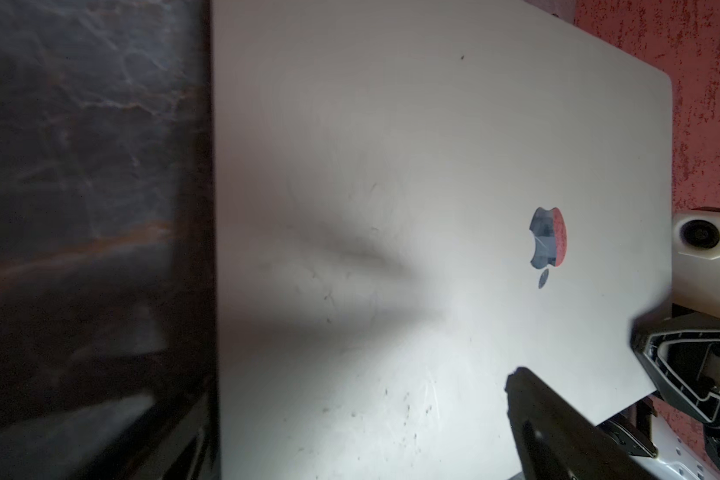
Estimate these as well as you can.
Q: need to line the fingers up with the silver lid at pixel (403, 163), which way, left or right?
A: That's right.
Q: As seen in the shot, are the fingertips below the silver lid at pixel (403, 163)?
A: Yes.
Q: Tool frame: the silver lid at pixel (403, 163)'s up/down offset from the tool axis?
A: Just 0.055 meters up.
